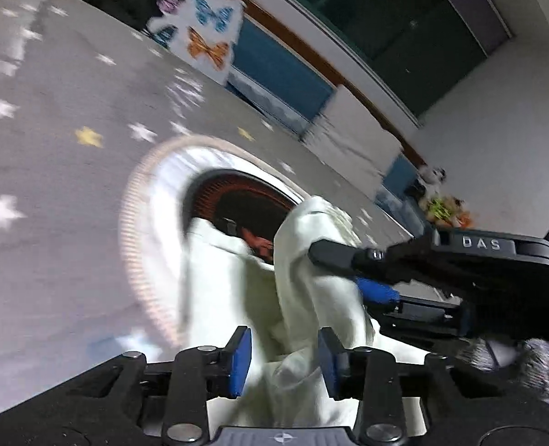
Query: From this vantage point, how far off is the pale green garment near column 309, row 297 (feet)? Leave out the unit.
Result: 0.7
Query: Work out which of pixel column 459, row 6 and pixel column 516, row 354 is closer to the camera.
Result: pixel column 516, row 354
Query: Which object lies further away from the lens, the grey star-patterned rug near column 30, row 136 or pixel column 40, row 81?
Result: pixel column 40, row 81
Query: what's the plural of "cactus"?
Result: cacti (or cactuses)
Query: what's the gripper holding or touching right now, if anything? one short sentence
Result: The gripper is touching a bunched-up piece of pale fabric.
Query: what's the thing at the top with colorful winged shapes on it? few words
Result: a white butterfly-print item, probably fabric
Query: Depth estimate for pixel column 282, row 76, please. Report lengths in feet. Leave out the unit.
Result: 5.9
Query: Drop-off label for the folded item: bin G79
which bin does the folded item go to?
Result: bin G79
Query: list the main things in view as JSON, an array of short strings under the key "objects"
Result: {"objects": ["pale cloth", "grey star-patterned surface", "black gripper parts", "butterfly-print item", "round item with light rim and dark center"]}
